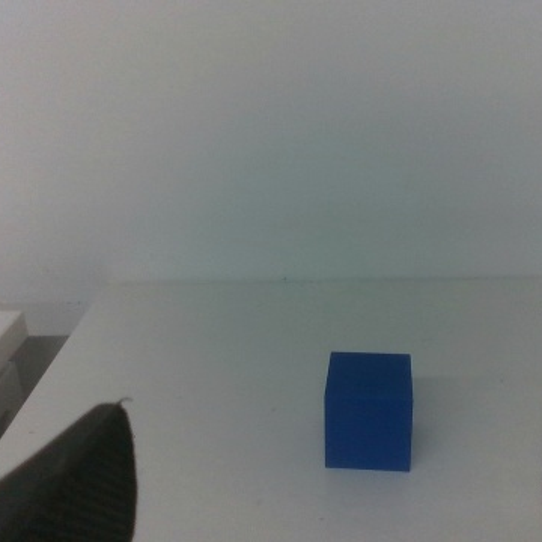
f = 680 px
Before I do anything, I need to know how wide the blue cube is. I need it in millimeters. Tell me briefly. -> That'd be about 48 mm.
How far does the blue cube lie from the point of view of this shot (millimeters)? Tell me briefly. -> Estimated at 400 mm.
